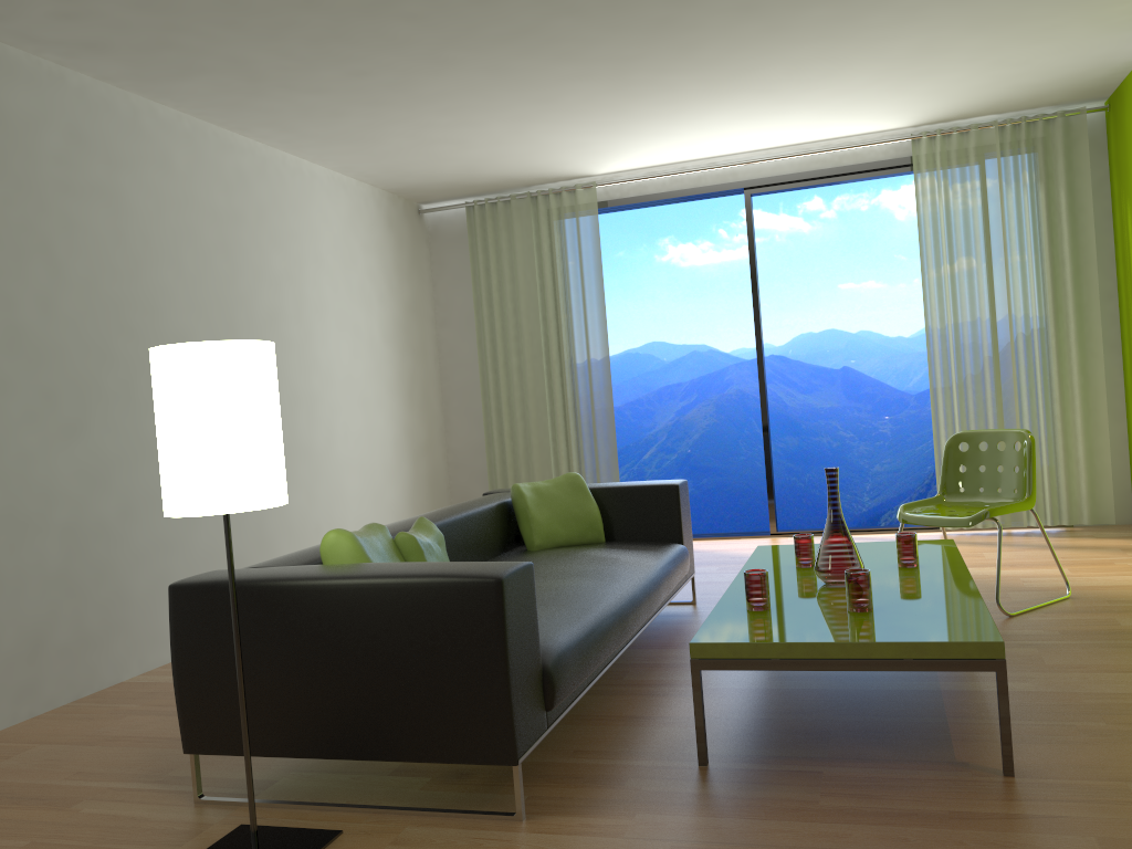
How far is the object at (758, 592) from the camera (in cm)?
308.1
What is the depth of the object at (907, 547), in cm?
358.0
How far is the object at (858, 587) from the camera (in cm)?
295.2
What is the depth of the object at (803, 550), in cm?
374.5
